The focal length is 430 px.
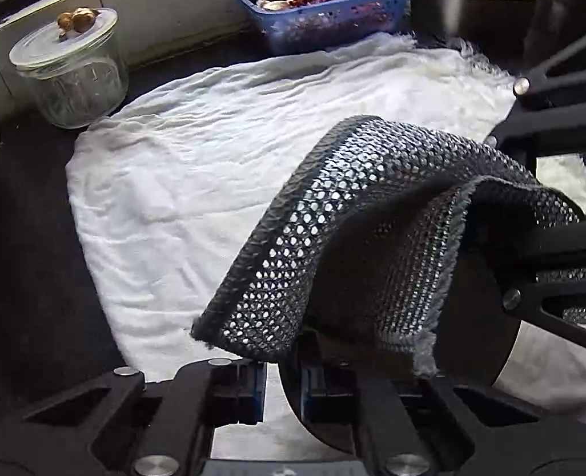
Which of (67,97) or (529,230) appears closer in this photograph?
(529,230)

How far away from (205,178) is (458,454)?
253mm

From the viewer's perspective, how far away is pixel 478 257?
14.2cm

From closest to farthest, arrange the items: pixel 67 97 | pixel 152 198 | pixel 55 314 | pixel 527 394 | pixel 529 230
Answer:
pixel 529 230 < pixel 527 394 < pixel 55 314 < pixel 152 198 < pixel 67 97

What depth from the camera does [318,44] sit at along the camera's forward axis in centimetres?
37.2

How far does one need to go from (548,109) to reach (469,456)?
127 millimetres

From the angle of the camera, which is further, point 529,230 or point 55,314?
point 55,314

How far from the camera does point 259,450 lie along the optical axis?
18.0 centimetres

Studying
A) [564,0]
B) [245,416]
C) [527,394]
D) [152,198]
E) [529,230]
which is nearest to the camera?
[245,416]

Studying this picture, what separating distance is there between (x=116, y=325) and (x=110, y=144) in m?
0.164

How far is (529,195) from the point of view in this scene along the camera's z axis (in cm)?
12.1

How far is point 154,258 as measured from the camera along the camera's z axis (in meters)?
0.251

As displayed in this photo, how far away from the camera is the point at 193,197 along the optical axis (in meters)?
0.277

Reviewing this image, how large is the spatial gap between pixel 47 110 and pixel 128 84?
0.299ft

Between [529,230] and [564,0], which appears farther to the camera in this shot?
[564,0]

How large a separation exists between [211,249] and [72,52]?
8.04 inches

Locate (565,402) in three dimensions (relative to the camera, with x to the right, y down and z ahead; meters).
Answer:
(0.139, 0.084, 0.173)

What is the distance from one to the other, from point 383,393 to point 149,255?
0.656ft

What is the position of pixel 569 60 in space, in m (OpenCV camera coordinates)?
(0.107, -0.068, 0.128)

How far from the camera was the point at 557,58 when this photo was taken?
5.24 inches

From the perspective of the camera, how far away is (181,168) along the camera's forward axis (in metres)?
0.297

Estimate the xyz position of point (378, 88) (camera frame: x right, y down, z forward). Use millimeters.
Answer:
(72, -125, 337)

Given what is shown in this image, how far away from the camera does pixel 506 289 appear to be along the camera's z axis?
0.439 ft
